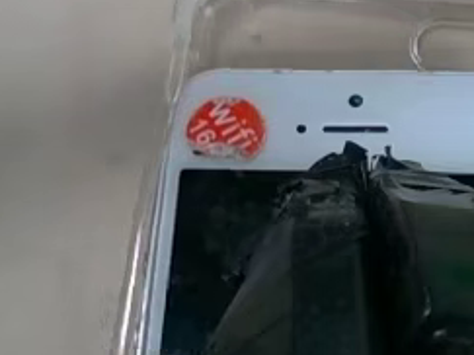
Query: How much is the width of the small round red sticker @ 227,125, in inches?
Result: 0.5 inches
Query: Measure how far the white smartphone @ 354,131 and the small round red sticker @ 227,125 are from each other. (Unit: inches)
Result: 0.7 inches
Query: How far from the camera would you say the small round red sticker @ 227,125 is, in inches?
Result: 4.4 inches
